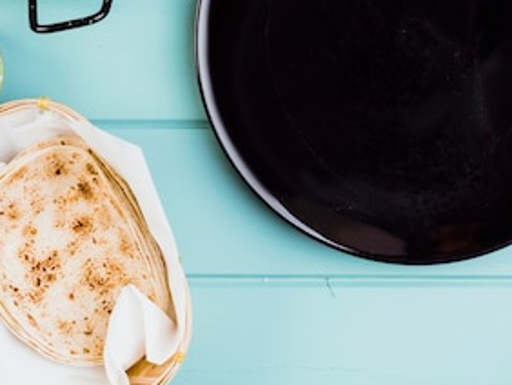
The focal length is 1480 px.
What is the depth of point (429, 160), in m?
0.948
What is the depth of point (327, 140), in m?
0.947
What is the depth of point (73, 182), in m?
0.936
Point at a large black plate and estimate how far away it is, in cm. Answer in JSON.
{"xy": [418, 42], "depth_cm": 94.3}
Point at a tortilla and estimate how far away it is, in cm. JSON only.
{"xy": [60, 249], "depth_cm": 93.5}
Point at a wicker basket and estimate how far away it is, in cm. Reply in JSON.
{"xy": [184, 313], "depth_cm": 91.4}
